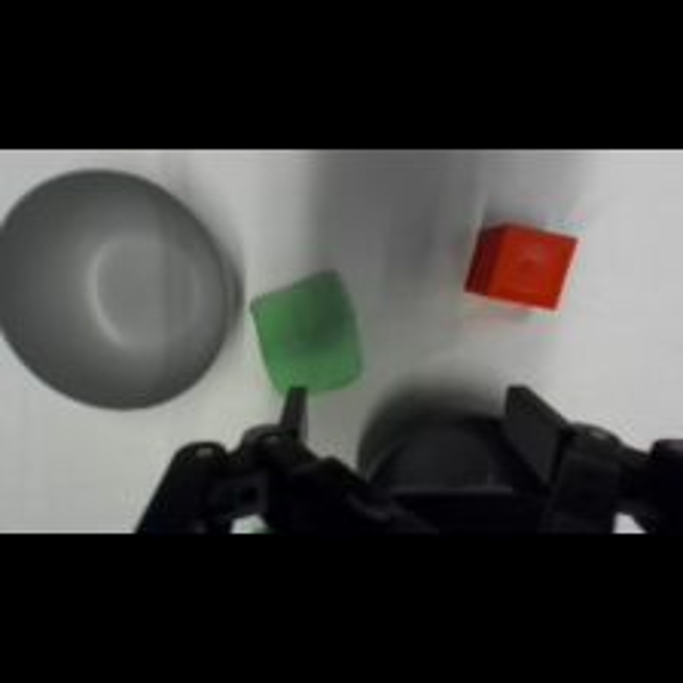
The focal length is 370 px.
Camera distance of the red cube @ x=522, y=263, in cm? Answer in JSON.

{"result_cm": 27.7}

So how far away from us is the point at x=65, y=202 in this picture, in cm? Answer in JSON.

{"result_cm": 27.8}

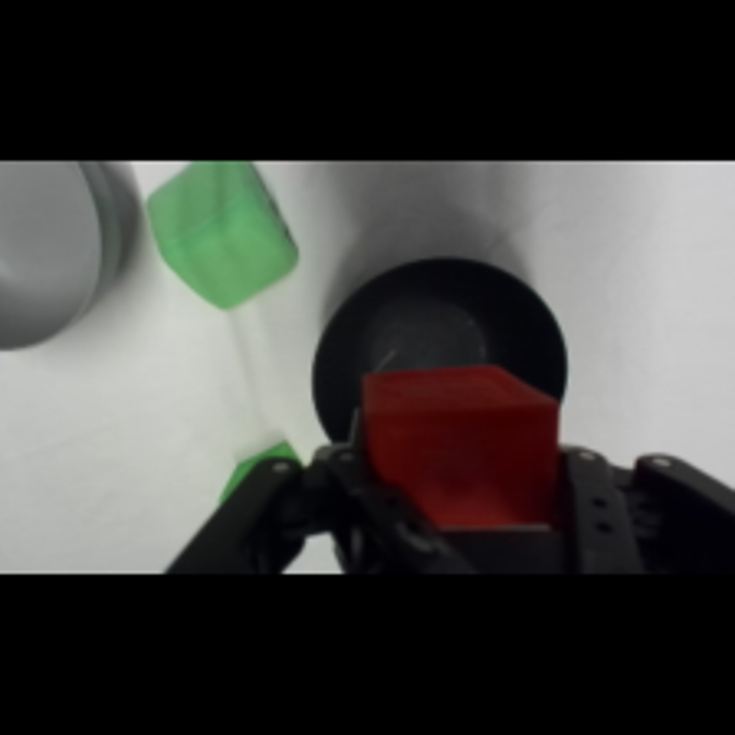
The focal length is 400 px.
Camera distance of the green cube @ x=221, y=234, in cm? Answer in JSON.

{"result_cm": 26.1}

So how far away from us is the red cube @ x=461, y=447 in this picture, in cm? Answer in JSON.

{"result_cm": 10.9}

